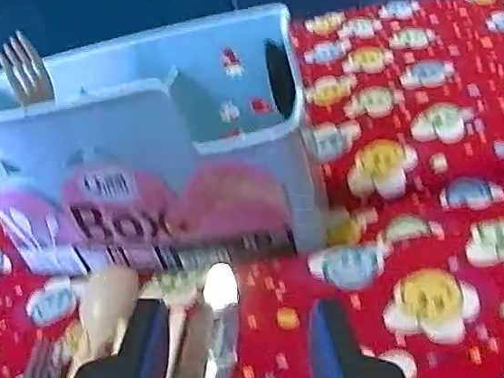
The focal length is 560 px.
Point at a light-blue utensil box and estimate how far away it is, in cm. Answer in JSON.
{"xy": [166, 152], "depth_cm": 24.6}
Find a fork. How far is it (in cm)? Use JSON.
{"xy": [24, 70], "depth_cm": 24.5}
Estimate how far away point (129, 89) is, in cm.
23.1
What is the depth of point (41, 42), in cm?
78.7
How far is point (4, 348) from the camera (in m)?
0.271
